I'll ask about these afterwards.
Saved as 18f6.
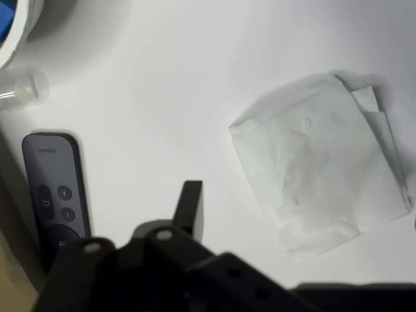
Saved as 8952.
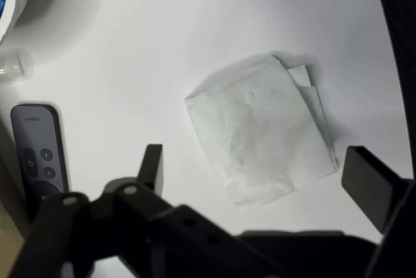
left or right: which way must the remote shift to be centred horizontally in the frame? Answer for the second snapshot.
right
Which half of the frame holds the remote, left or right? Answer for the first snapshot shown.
left
